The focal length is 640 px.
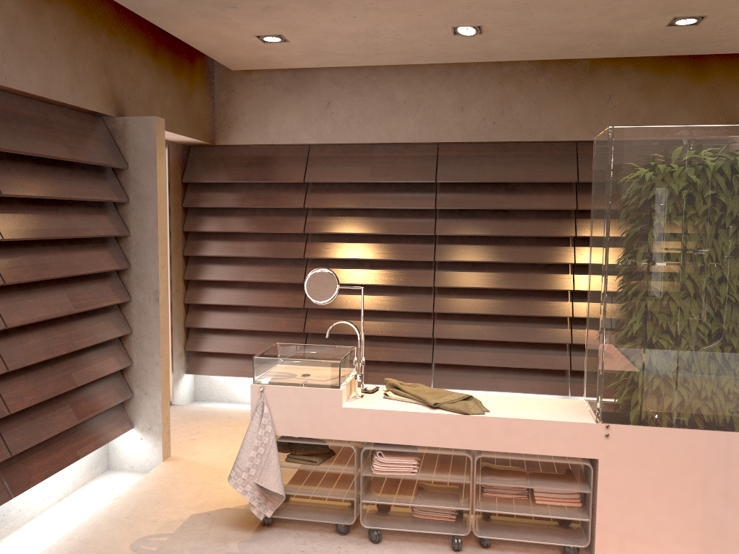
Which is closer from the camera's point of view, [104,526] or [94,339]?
[104,526]

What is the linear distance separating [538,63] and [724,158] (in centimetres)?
228

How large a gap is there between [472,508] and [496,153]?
253 centimetres

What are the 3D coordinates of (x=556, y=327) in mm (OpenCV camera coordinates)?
(1342, 365, 4587)

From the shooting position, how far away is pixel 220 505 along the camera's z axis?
10.5ft

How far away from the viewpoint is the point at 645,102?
4.37 metres

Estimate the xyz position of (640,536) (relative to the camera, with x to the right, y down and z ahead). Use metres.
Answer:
(1.12, 1.07, 2.64)

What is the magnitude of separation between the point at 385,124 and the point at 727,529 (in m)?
3.29

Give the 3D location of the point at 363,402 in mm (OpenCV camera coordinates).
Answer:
(-28, 569, 2908)

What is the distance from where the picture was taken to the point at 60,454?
3169mm

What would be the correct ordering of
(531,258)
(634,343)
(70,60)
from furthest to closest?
1. (531,258)
2. (70,60)
3. (634,343)

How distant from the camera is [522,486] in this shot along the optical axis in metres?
2.71

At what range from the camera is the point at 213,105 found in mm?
4918

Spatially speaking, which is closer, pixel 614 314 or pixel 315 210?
pixel 614 314

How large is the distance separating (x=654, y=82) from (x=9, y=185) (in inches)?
155

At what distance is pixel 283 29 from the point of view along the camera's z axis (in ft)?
11.9

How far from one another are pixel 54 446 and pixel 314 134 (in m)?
2.77

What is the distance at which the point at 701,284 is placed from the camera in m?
2.51

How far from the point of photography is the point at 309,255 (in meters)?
4.82

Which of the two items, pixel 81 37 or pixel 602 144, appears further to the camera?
pixel 81 37

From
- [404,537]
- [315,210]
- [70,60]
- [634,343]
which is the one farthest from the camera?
[315,210]

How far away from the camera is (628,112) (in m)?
4.40

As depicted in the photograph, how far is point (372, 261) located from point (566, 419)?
2399mm
